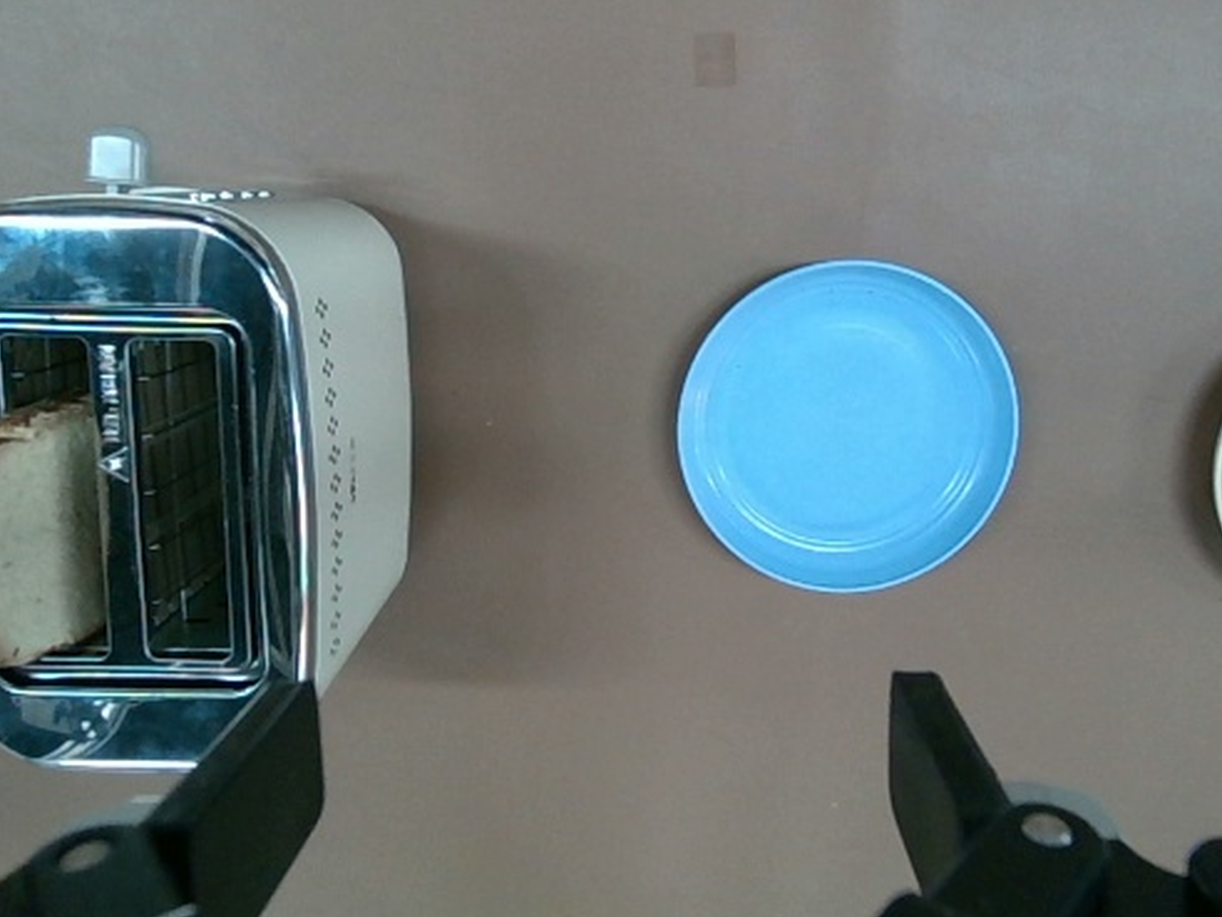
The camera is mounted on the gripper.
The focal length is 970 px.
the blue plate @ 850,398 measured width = 7.8 in
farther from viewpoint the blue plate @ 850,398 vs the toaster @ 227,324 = the blue plate
